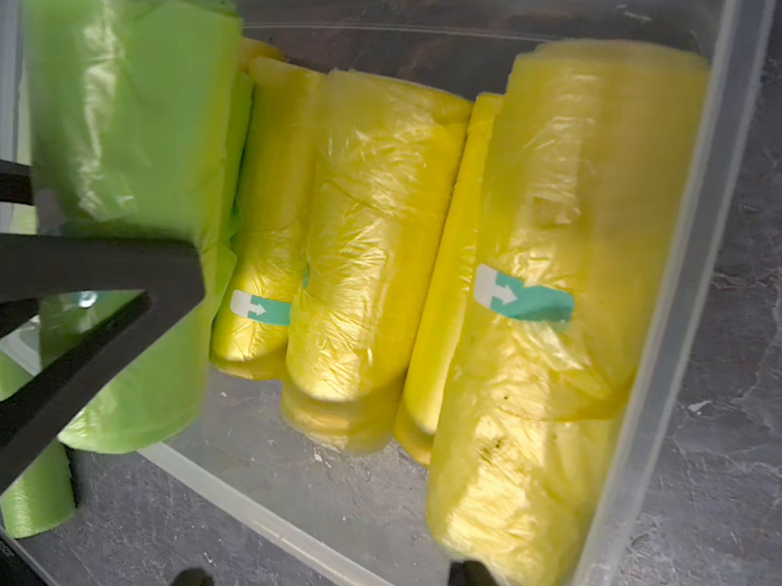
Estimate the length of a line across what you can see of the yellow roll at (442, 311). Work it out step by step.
Actual size ≈ 12.5 cm
Opposite edges: (409, 454), (494, 94)
Size in pixels = sqrt((494 - 409)^2 + (454 - 94)^2) = 370 px
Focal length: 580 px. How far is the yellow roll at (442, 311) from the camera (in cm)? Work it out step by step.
Distance from the camera = focal length * actual size / size in pixels = 580 * 12.5 / 370 = 19.6 cm
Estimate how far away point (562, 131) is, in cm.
13.9
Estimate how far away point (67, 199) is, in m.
0.148
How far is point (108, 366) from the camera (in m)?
0.151
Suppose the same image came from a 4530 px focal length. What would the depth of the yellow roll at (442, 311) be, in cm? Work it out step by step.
Distance from the camera = focal length * actual size / size in pixels = 4530 * 12.5 / 370 = 153.0 cm
